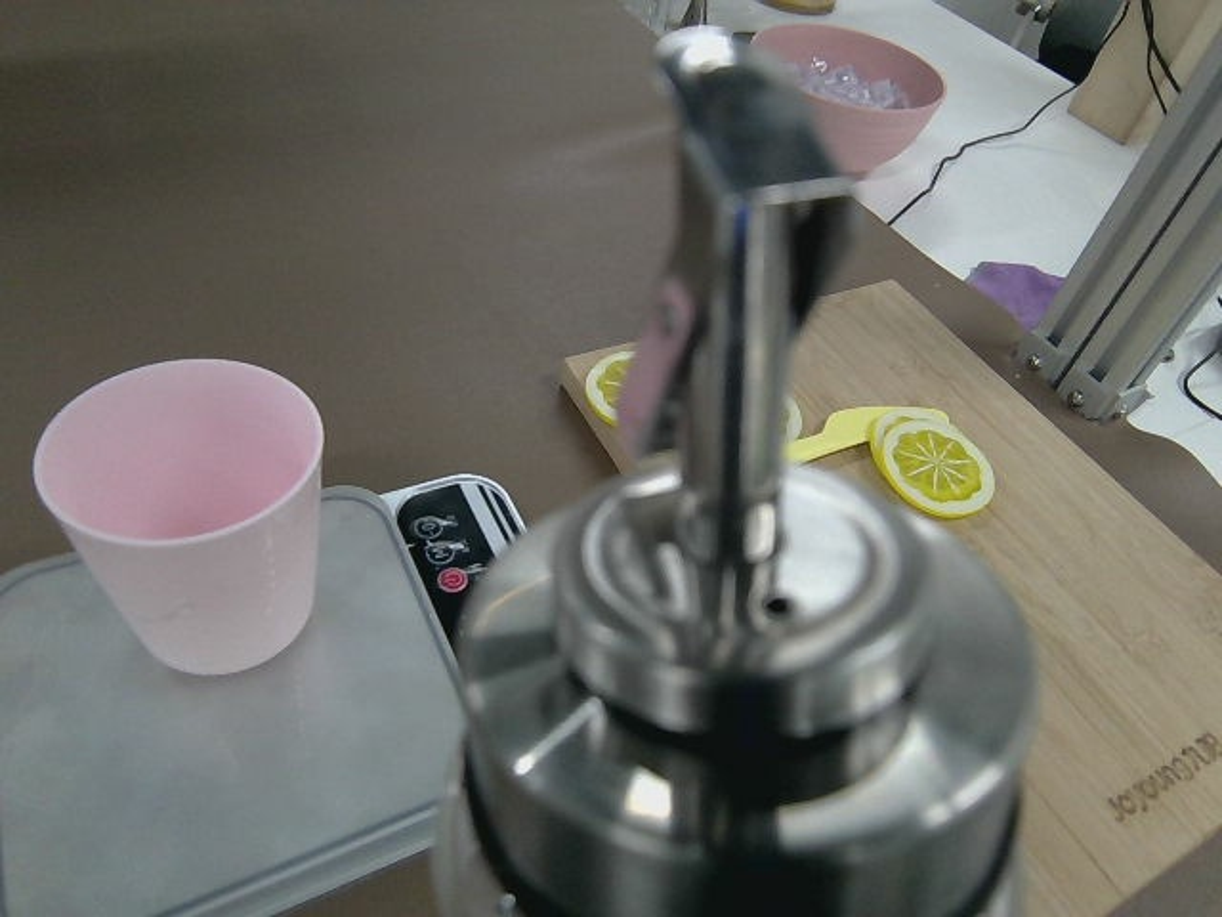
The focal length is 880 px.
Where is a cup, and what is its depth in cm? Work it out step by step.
Position in the image: (176, 472)
Edges: (178, 362), (178, 669)
Apparent size = 669 - 362 = 307 px
True size ≈ 9.9 cm
Distance from the camera = focal length · true size / apparent size = 880 · 9.9 / 307 = 28.4 cm
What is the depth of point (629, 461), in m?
0.426
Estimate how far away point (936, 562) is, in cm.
13.2
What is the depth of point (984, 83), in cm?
115.0
